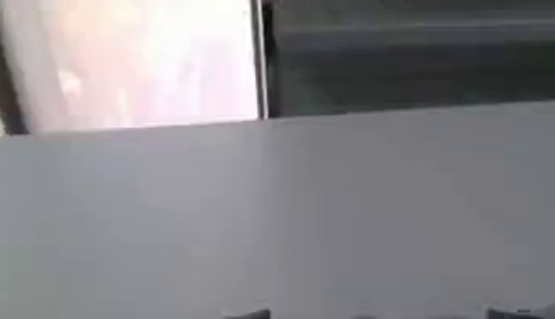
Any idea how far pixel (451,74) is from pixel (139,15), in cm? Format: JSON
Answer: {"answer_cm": 83.7}
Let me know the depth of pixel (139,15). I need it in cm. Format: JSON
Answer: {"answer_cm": 151.5}
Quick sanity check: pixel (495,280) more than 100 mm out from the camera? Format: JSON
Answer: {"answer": true}
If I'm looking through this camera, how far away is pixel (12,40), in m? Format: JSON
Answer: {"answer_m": 1.552}
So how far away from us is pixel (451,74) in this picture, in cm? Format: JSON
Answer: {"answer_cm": 136.2}
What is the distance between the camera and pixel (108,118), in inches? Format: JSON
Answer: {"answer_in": 64.9}
